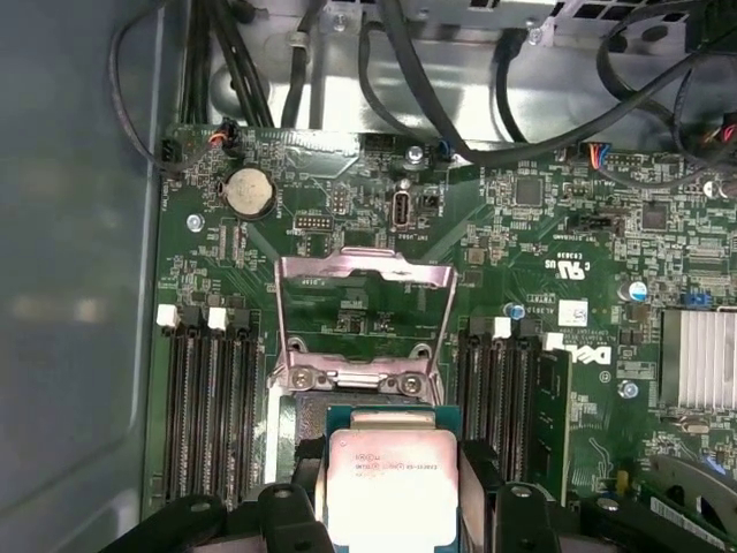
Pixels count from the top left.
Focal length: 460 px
1. Is distance camera to the cpu @ column 390, row 480 smaller than 14 inches?
Yes.
2. ok so the spot at pixel column 39, row 235 and the spot at pixel column 218, row 477, which one is further away from the camera in this shot
The spot at pixel column 218, row 477.
3. Estimate the distance between the camera and the spot at pixel column 631, row 316.
About 8.0 inches.
